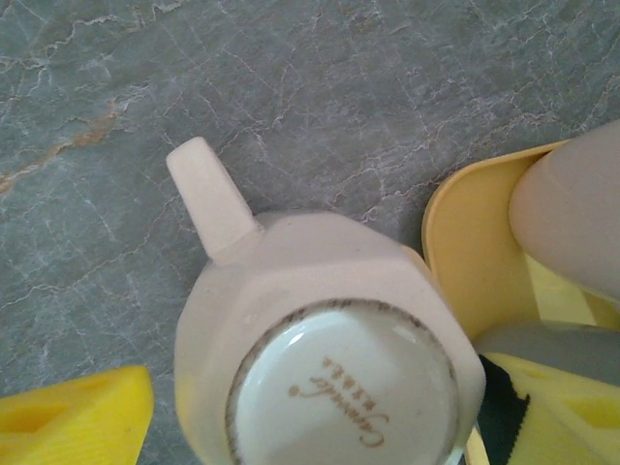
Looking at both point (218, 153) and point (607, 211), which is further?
point (218, 153)

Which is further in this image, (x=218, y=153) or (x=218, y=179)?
(x=218, y=153)

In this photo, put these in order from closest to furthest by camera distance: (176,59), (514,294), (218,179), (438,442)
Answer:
(438,442)
(218,179)
(176,59)
(514,294)

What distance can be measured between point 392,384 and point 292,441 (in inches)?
0.88

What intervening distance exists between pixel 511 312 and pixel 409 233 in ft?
0.22

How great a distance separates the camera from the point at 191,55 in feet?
0.56

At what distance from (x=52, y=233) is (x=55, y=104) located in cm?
5.7

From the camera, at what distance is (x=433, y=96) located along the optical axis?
0.19 meters

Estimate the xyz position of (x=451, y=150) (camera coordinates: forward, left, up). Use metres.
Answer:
(0.189, -0.073, 0.041)

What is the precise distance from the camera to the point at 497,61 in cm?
19.0

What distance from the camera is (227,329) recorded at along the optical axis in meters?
0.07

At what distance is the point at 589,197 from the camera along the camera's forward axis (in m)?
0.13

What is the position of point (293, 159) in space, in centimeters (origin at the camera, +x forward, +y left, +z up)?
(18.0, 0.6, 3.5)

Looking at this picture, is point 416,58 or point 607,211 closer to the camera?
point 607,211

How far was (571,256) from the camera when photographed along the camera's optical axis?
0.15 meters

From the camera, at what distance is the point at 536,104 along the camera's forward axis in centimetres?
19.3

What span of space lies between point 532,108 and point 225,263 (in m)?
0.18

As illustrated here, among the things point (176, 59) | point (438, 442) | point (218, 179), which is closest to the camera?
point (438, 442)

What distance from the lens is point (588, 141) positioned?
0.14 metres

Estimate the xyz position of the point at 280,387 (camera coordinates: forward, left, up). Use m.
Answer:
(0.071, 0.005, -0.029)

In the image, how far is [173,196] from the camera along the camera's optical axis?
6.84 inches

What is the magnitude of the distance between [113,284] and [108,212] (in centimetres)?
3.3

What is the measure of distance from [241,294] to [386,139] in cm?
13.4
